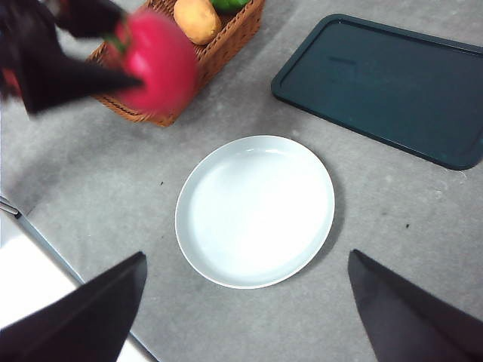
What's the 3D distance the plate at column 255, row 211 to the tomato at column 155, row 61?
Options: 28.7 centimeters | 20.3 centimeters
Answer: 20.3 centimeters
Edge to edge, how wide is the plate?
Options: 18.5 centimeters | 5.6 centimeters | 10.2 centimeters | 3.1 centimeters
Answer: 18.5 centimeters
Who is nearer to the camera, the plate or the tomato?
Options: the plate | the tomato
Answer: the tomato
